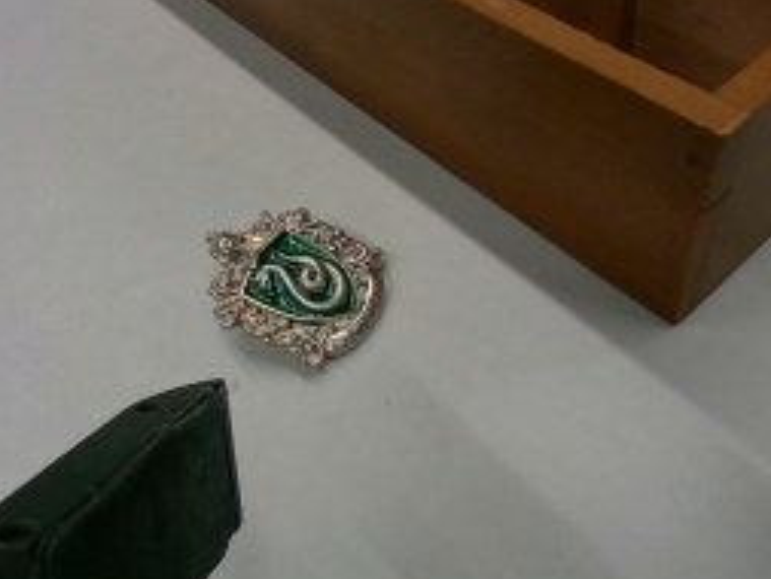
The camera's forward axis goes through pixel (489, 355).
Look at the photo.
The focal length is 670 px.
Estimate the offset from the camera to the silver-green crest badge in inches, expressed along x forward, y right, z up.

5.5, -1.6, 0.6

